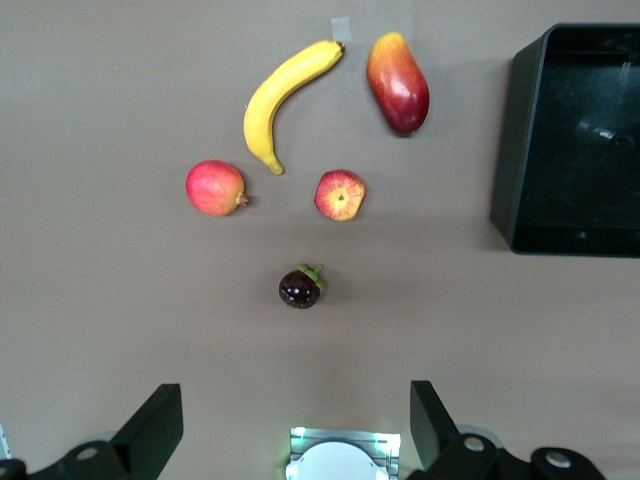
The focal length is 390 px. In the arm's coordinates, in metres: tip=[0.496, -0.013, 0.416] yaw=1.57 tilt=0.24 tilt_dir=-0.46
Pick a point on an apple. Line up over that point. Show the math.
Apple: pixel (340, 193)
Going straight down, the gripper lands at: (344, 210)
Gap right in the picture ≈ -0.004 m
Gap up in the picture ≈ 0.022 m
Picture right, in the arm's axes = (cos(yaw), sin(yaw)) = (cos(1.57), sin(1.57)) = (0.001, 1.000)
Picture up, in the arm's axes = (-sin(yaw), cos(yaw)) = (-1.000, 0.001)
Move = gap right * picture right + gap up * picture up = -0.004 * (0.001, 1.000) + 0.022 * (-1.000, 0.001) = (-0.022, -0.004) m
Goal = tip + move = (0.496, -0.013) + (-0.022, -0.004) = (0.474, -0.017) m
Distance to move = sqrt((-0.022)^2 + (-0.004)^2) = 0.022 m
Lined up before the move (within 0.02 m)? 0.022 >= 0.02, so no
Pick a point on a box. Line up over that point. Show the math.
Box: pixel (511, 151)
Going straight down, the gripper lands at: (344, 210)
Gap right in the picture ≈ 0.202 m
Gap up in the picture ≈ 0.073 m
Picture right, in the arm's axes = (cos(yaw), sin(yaw)) = (cos(1.57), sin(1.57)) = (0.001, 1.000)
Picture up, in the arm's axes = (-sin(yaw), cos(yaw)) = (-1.000, 0.001)
Move = gap right * picture right + gap up * picture up = 0.202 * (0.001, 1.000) + 0.073 * (-1.000, 0.001) = (-0.073, 0.202) m
Goal = tip + move = (0.496, -0.013) + (-0.073, 0.202) = (0.423, 0.189) m
Distance to move = sqrt((-0.073)^2 + 0.202^2) = 0.215 m
Lined up before the move (within 0.02 m)? 0.215 >= 0.02, so no
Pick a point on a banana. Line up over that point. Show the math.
Banana: pixel (283, 96)
Going straight down, the gripper lands at: (344, 210)
Gap right in the picture ≈ -0.080 m
Gap up in the picture ≈ 0.144 m
Picture right, in the arm's axes = (cos(yaw), sin(yaw)) = (cos(1.57), sin(1.57)) = (0.001, 1.000)
Picture up, in the arm's axes = (-sin(yaw), cos(yaw)) = (-1.000, 0.001)
Move = gap right * picture right + gap up * picture up = -0.080 * (0.001, 1.000) + 0.144 * (-1.000, 0.001) = (-0.144, -0.080) m
Goal = tip + move = (0.496, -0.013) + (-0.144, -0.080) = (0.352, -0.093) m
Distance to move = sqrt((-0.144)^2 + (-0.080)^2) = 0.165 m
Lined up before the move (within 0.02 m)? 0.165 >= 0.02, so no
